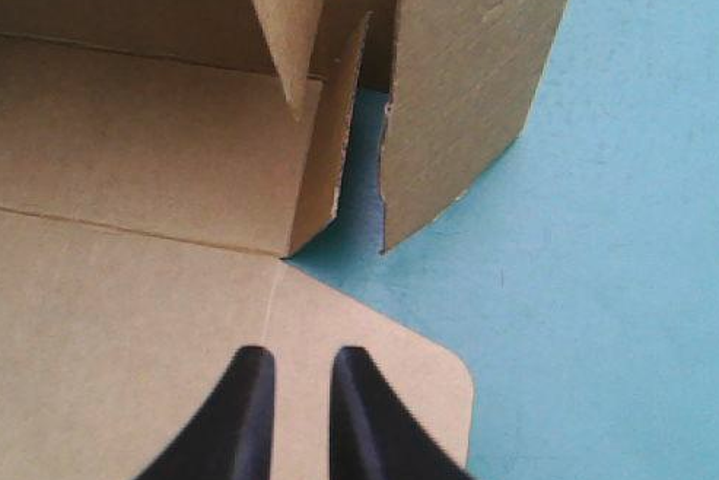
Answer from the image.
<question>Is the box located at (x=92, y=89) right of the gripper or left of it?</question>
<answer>Left</answer>
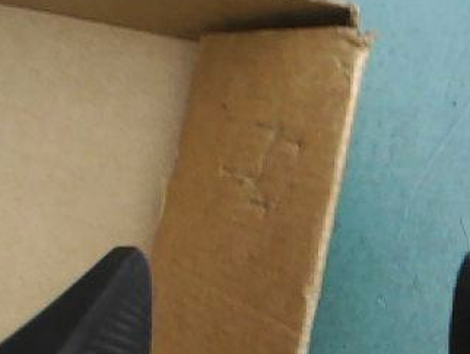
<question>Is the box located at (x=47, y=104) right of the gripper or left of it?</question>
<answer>Left</answer>
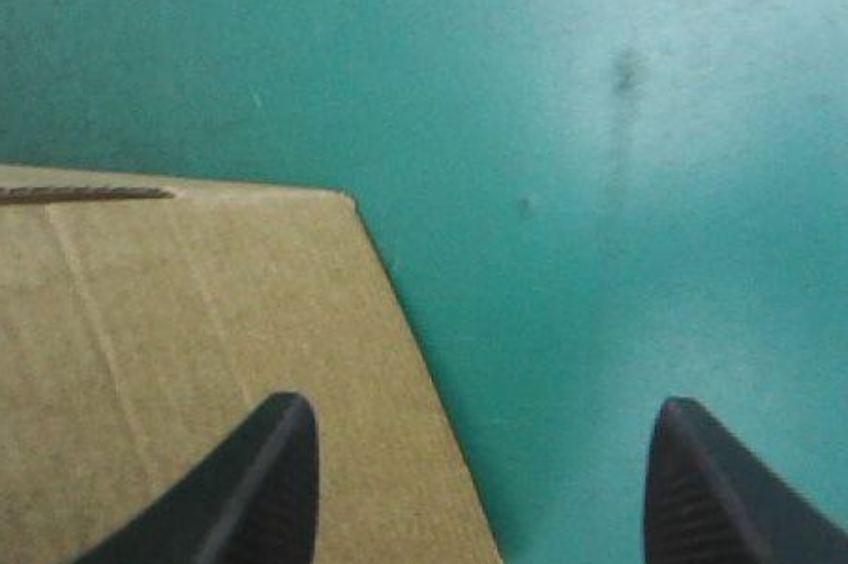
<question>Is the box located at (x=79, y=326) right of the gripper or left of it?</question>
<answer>Left</answer>
